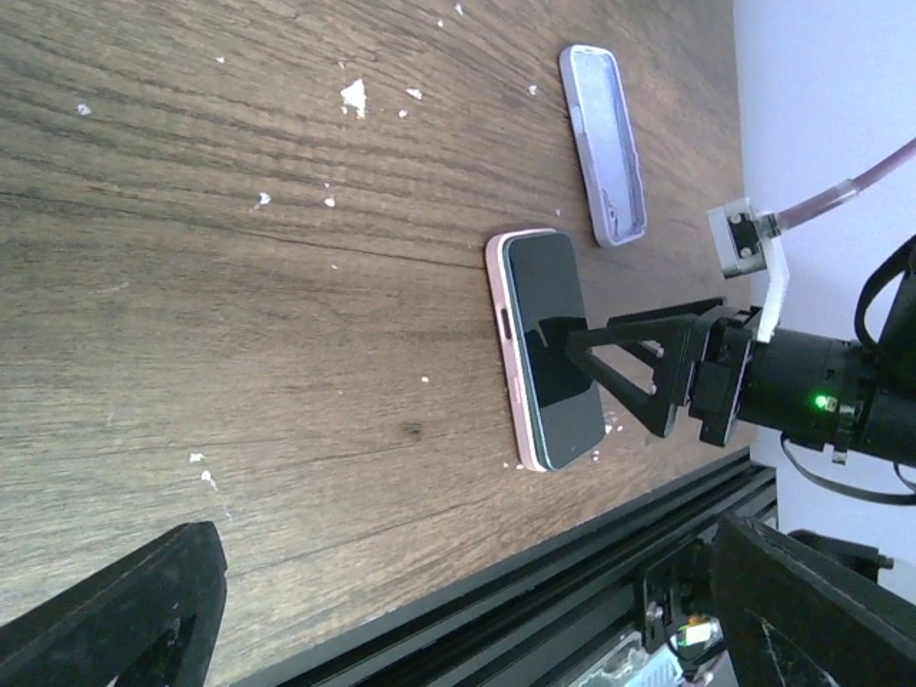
Right now, the phone at 558,418 is 0.28 m from the gripper tips.
